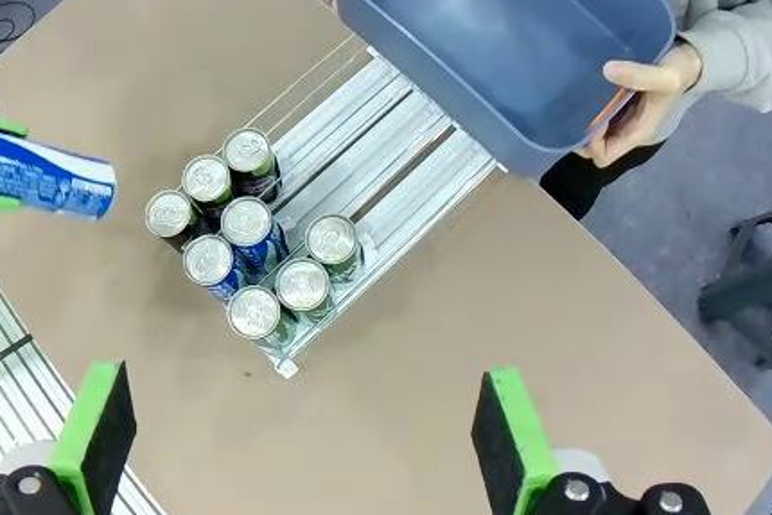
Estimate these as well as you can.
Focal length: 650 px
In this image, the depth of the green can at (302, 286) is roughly 24.1 in.
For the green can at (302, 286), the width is 2.0 in.
